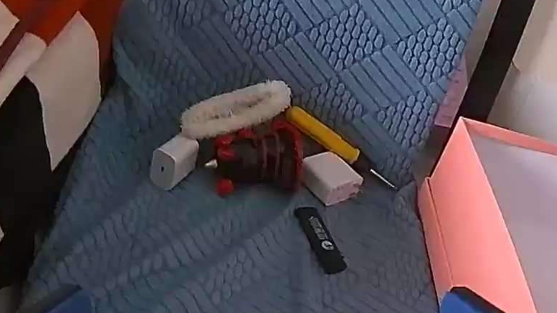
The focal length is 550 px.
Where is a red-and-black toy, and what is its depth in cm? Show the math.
Location: (250, 157)
Endpoints: (210, 161), (302, 154)
Span in the image = sqrt((302 - 210)**2 + (161 - 154)**2) = 92 px
True span ~ 9.7 cm
Distance = focal length * true span / span in the image = 550 * 9.7 / 92 = 58.0 cm
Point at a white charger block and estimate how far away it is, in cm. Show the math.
Location: (330, 177)
Endpoints: (309, 156), (350, 198)
Span in the image = sqrt((350 - 309)**2 + (198 - 156)**2) = 59 px
True span ~ 6.5 cm
Distance = focal length * true span / span in the image = 550 * 6.5 / 59 = 60.6 cm
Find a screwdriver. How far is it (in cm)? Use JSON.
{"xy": [294, 115], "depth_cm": 61.1}
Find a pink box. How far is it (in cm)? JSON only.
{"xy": [550, 231], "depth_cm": 66.3}
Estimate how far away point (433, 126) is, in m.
0.633
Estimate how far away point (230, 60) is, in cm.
59.8
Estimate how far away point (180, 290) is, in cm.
45.7
